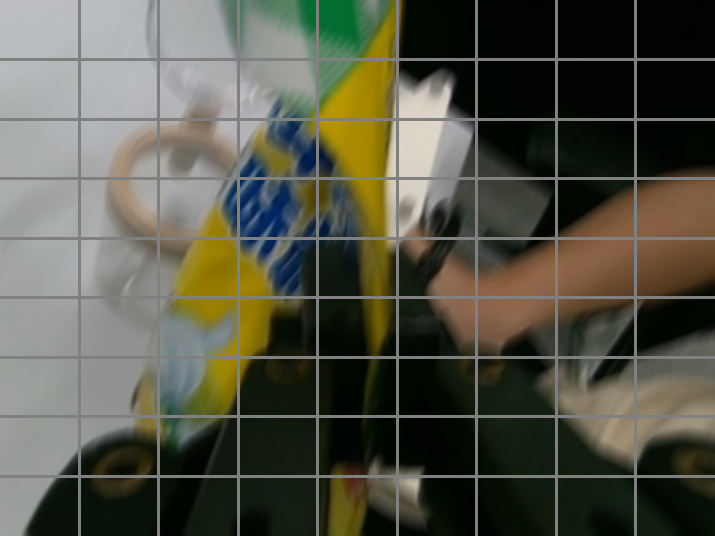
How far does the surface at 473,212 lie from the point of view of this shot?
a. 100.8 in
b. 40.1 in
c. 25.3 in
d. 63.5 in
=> d.
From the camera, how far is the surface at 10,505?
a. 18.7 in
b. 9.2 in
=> b.
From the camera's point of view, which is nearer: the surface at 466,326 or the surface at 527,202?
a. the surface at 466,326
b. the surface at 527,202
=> a.
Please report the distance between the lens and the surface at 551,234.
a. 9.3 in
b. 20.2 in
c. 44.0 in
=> b.
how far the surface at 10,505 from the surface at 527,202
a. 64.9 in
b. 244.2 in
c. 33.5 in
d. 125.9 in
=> a.
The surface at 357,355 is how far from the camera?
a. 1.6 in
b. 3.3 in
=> b.
